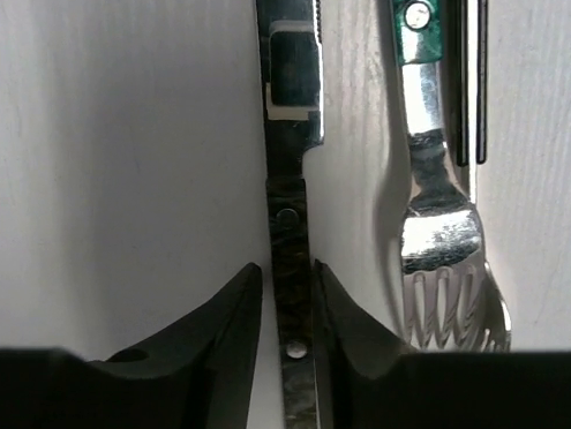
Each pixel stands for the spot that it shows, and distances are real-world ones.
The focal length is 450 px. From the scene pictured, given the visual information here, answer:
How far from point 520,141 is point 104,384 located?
0.133 metres

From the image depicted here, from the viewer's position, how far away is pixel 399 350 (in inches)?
3.06

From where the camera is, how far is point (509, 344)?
5.93 inches

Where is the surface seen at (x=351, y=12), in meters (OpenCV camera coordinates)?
(0.018, -0.055, 0.124)

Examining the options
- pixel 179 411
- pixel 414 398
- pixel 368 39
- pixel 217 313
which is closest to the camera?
pixel 414 398

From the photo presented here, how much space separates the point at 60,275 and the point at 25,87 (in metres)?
0.059

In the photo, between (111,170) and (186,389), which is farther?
(111,170)

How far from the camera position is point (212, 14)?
0.125 metres

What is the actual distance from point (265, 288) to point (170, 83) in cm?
7.0

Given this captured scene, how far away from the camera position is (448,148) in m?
0.131

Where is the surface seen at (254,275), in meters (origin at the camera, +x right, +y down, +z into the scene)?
(-0.009, 0.018, 0.136)

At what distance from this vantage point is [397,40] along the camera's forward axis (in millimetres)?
122

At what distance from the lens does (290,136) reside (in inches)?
5.19

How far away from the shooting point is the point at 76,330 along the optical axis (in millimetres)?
155

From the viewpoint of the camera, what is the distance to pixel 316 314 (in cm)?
13.7

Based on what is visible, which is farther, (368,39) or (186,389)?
(368,39)

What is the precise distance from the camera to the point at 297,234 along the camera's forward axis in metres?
0.139

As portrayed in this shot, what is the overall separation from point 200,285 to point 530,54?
0.122 meters

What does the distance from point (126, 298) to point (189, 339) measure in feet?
0.249

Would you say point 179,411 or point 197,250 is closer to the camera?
point 179,411

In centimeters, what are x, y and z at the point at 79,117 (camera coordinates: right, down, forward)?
(-6.0, -2.8, 13.4)

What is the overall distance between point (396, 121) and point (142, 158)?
3.00 inches

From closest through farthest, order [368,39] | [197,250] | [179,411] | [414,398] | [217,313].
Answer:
[414,398]
[179,411]
[217,313]
[368,39]
[197,250]
